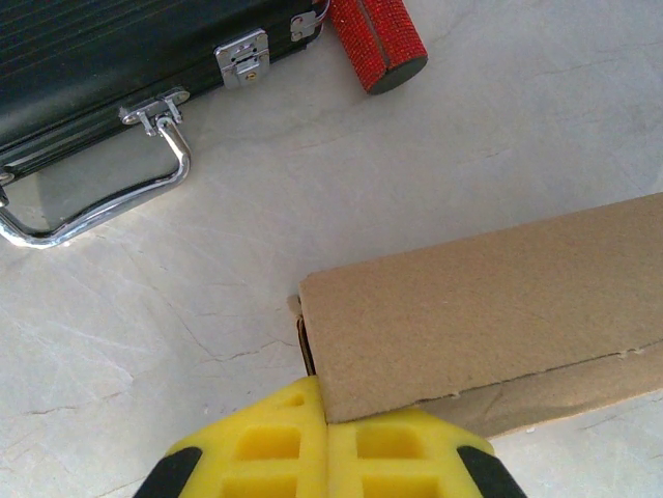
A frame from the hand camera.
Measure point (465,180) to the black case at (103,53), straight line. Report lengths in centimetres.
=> 20.1 cm.
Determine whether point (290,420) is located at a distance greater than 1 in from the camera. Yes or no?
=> Yes.
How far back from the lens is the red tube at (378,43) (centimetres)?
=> 21.1 cm.
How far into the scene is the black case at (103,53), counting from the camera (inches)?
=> 6.7 in.
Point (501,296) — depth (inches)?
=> 3.9 in.
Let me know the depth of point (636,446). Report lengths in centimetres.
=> 25.4 cm.
